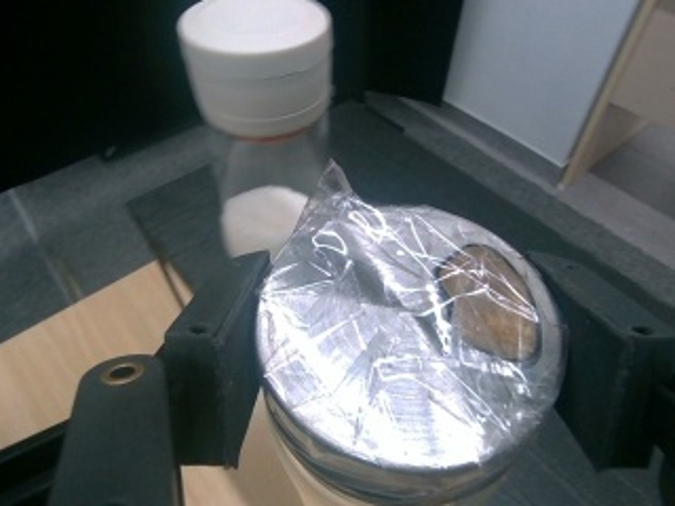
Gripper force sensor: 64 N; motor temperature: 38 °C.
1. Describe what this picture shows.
A black gripper holds a round container with a shiny, plastic-wrapped top, with a white-capped clear bottle of white contents behind it.
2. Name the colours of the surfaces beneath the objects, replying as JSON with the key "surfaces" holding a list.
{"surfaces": ["light wood", "dark grey"]}
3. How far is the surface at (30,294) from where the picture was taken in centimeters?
~131.1 cm
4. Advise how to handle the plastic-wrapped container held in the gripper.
Grip its sides gently, keeping it upright.
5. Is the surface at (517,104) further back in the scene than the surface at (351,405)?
yes
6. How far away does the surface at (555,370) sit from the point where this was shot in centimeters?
~7.9 cm
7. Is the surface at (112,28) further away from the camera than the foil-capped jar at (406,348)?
yes
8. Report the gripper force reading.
64 N
